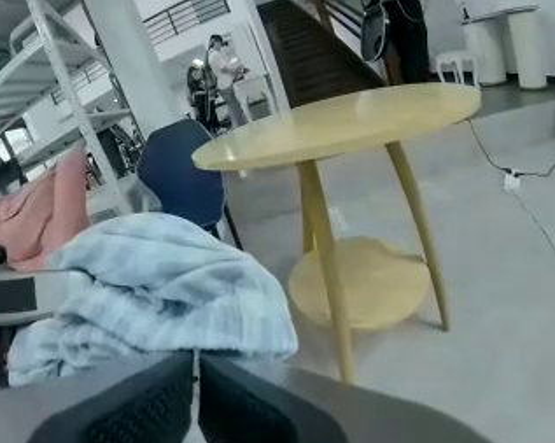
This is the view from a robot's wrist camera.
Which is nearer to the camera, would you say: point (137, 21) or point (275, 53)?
That would be point (137, 21).
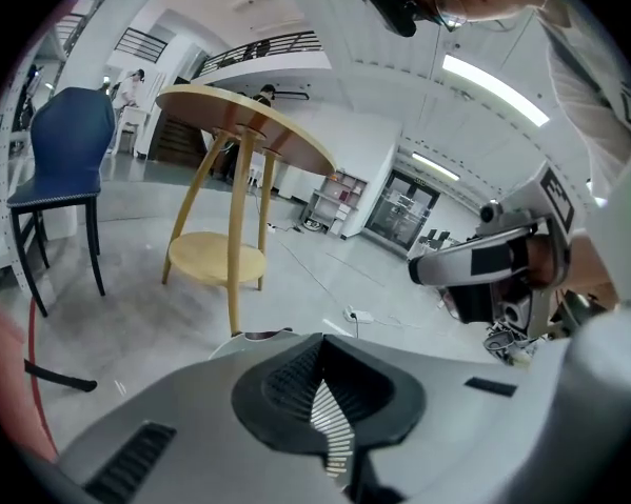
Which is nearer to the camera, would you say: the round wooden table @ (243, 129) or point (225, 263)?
That would be the round wooden table @ (243, 129).
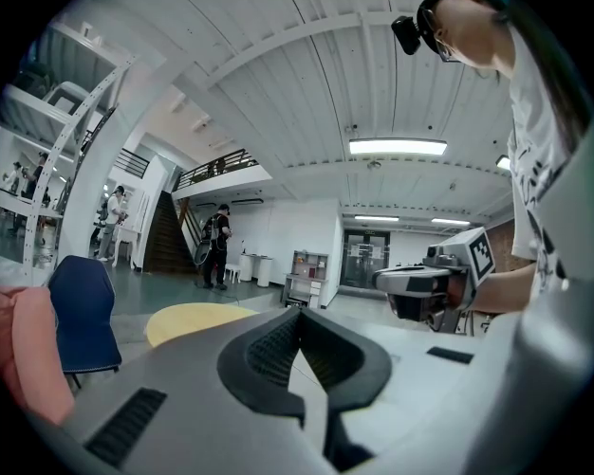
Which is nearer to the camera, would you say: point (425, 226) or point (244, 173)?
That would be point (244, 173).
